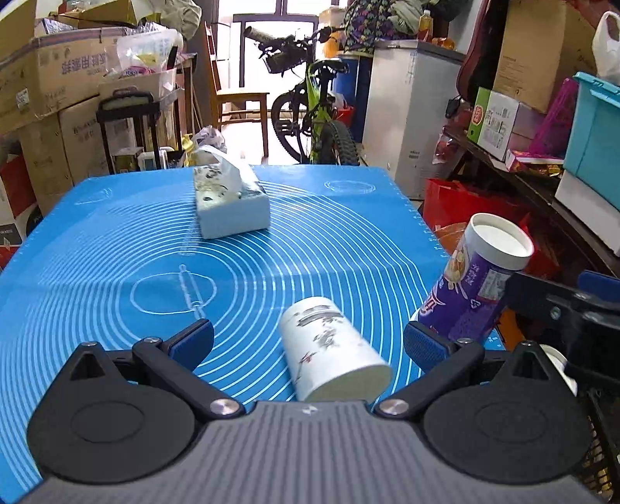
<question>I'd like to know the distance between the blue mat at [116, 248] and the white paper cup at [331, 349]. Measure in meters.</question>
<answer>About 0.312 meters, straight-line.</answer>
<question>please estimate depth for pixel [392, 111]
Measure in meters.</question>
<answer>The depth is 1.300 meters.</answer>
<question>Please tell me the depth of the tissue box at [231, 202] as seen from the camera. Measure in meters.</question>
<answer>Close to 0.327 meters.</answer>
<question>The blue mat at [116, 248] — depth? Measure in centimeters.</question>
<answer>That's 31.8 centimeters.</answer>
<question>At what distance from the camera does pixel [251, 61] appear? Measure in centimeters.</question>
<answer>234.5 centimeters or so.</answer>
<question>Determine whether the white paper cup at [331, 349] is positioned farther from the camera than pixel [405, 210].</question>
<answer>no</answer>
